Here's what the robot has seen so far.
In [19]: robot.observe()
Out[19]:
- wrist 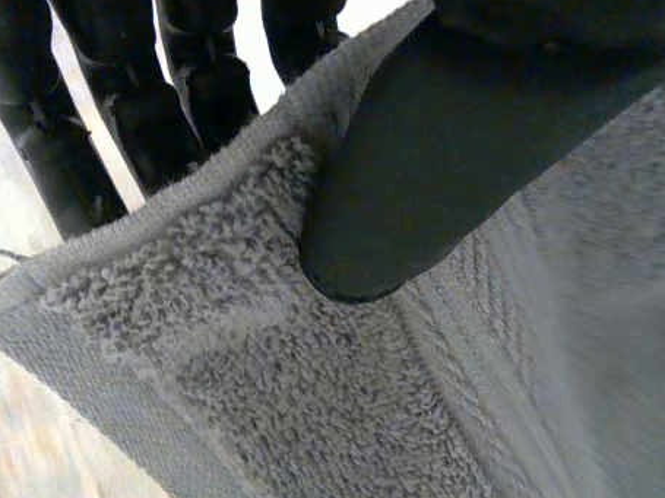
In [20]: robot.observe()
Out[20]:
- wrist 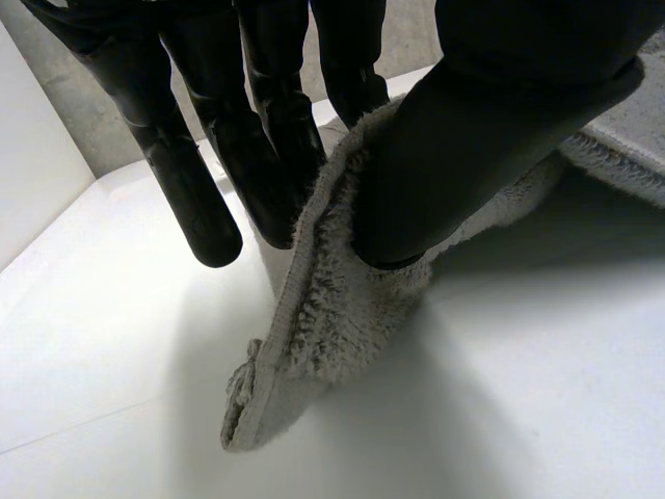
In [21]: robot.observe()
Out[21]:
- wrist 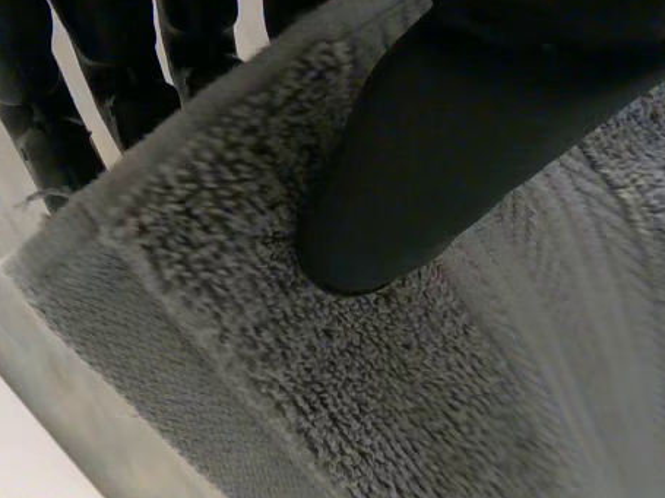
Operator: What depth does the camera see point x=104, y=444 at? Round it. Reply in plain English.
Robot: It's 26 in away.
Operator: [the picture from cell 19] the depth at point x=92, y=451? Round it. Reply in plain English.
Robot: About 20 in from the camera.
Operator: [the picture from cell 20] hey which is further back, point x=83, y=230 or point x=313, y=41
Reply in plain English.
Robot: Point x=313, y=41 is farther.
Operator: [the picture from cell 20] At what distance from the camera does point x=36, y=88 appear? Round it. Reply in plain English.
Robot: The camera is 21 in from point x=36, y=88.
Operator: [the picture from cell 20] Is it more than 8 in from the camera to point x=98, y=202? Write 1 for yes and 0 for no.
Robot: 1
